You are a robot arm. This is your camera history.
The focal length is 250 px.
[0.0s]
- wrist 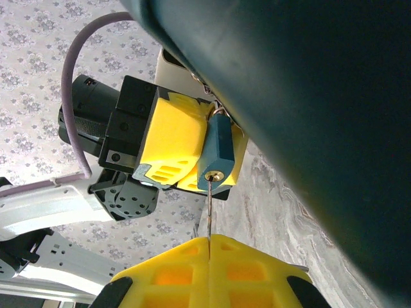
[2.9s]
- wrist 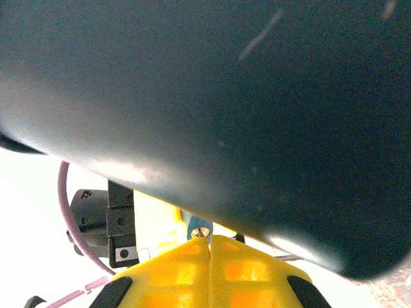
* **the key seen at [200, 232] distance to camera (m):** 0.106
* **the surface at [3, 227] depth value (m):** 0.727
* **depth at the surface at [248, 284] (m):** 0.060
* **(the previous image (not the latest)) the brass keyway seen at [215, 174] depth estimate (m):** 0.102
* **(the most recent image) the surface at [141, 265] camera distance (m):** 0.070
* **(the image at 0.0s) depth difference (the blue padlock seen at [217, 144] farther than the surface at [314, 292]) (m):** 0.041
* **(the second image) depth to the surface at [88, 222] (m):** 0.238
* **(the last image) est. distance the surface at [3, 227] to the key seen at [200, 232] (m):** 0.878
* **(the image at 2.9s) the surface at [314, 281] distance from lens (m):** 0.250
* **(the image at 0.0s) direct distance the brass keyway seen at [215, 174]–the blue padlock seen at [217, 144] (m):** 0.012
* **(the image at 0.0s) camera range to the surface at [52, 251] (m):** 0.405
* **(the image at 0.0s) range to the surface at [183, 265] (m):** 0.072
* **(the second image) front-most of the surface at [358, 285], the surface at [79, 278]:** surface at [358, 285]
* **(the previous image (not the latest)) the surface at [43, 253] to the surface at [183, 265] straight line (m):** 0.426
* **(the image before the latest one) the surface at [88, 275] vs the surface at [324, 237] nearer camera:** surface at [324, 237]
